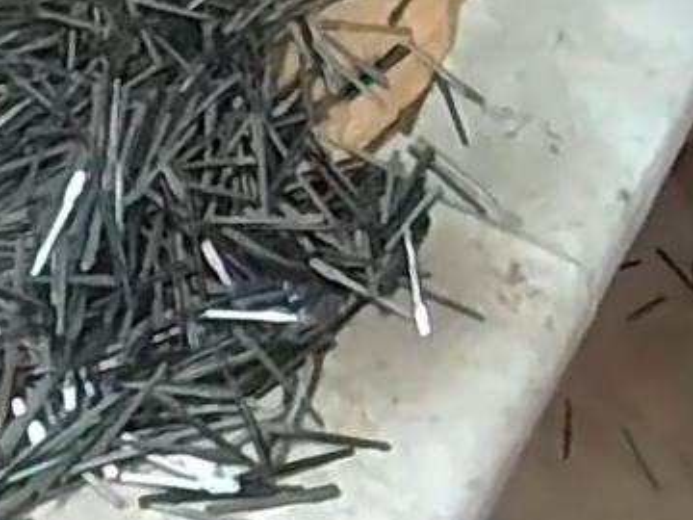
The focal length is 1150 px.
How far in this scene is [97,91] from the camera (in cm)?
67.2

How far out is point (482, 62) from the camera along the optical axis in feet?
2.677

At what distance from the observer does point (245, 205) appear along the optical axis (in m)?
0.677

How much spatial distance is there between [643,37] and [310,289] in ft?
1.116

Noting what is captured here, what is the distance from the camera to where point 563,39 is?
2.763 ft

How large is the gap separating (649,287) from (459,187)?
815 mm

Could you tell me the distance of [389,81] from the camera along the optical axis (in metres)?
0.772

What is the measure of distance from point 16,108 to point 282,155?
0.538ft

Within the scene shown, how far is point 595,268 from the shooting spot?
0.726 meters

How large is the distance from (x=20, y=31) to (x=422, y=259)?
0.284 metres

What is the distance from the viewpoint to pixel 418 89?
0.779 m

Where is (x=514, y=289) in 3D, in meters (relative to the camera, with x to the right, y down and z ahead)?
(0.095, 0.015, 0.697)

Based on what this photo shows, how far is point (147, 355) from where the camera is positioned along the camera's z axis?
2.033 feet

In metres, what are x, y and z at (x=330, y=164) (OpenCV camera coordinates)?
(-0.011, -0.060, 0.716)

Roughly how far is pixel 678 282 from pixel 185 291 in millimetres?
1019

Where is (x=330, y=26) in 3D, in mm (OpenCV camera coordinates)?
(-12, -164, 800)

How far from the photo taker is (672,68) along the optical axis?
2.718 feet
